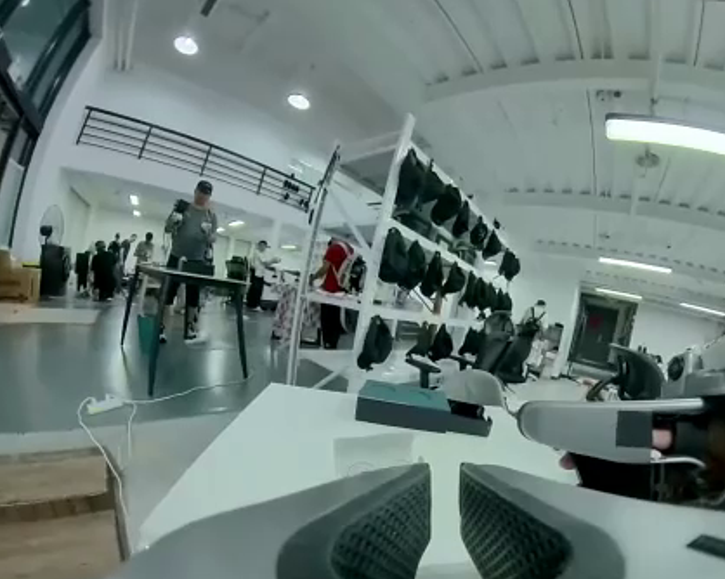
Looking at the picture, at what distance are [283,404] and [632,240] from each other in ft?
15.593

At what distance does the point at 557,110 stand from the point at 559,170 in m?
0.947

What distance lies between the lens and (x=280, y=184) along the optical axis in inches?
262.84

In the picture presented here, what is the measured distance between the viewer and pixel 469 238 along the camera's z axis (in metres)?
1.820

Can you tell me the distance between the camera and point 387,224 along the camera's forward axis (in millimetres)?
1233

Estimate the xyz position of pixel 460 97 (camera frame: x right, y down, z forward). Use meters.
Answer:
(0.658, -1.541, 1.787)

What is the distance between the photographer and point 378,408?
61.4 centimetres

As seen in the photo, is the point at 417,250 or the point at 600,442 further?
the point at 417,250

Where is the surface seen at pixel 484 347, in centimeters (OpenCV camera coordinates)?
(66.2, 31.3, 130.1)

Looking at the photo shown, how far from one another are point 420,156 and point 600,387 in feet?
4.282

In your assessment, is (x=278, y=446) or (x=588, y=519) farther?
(x=278, y=446)

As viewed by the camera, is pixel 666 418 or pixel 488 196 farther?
pixel 488 196

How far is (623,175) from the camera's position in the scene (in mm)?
1781

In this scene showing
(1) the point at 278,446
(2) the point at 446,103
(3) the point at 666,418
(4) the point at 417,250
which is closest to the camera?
(3) the point at 666,418

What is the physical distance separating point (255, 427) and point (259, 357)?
7.230 ft

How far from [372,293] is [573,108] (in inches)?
84.01

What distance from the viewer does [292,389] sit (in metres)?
0.791

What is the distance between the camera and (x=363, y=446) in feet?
1.549

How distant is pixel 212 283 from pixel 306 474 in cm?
169.8

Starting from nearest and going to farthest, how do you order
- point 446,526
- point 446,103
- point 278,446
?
point 446,526, point 278,446, point 446,103

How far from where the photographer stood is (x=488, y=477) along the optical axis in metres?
0.076

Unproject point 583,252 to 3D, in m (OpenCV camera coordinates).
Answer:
(3.526, -0.771, 3.332)

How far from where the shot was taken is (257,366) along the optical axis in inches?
91.34
